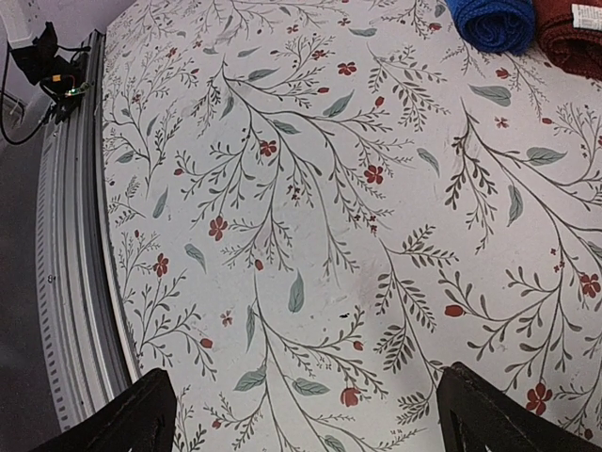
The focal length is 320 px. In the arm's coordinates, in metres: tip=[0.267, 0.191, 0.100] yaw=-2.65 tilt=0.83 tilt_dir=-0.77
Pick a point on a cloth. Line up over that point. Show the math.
Cloth: at (500, 25)
Where the gripper would land: (357, 360)
Error right in the picture ≈ 0.142 m
Error up in the picture ≈ 0.218 m
Picture right, in the arm's axes = (cos(yaw), sin(yaw)) = (cos(-2.65), sin(-2.65)) = (-0.882, -0.472)
Picture up, in the arm's axes = (-sin(yaw), cos(yaw)) = (0.472, -0.882)
Move = error right × picture right + error up × picture up = 0.142 × (-0.882, -0.472) + 0.218 × (0.472, -0.882) = (-0.022, -0.259) m
Target = tip + move = (0.267, 0.191) + (-0.022, -0.259) = (0.245, -0.068) m
Distance to move = √((-0.022)² + (-0.259)²) = 0.260 m
Lined up before the move (within 0.02 m)? 0.260 ≥ 0.02, so no
